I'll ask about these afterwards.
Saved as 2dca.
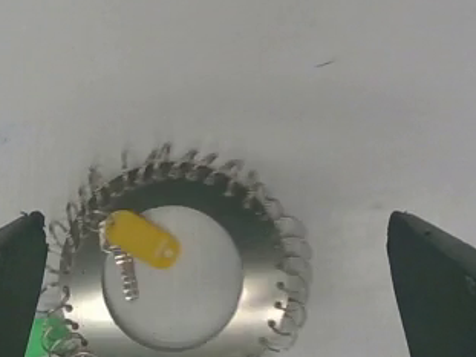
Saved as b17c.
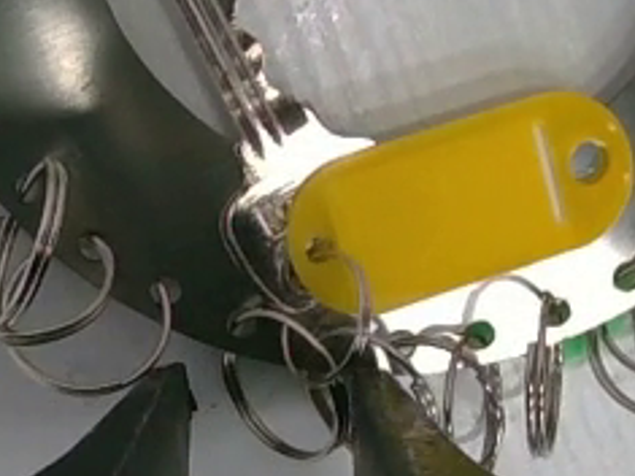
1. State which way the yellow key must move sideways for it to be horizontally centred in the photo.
Left
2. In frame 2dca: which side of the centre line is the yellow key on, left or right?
Left
